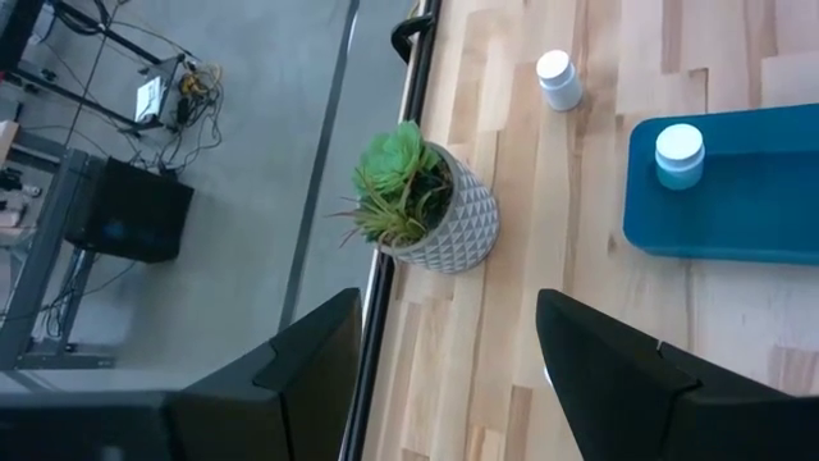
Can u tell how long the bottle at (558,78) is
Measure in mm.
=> about 76 millimetres
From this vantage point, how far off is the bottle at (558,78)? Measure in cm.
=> about 46 centimetres
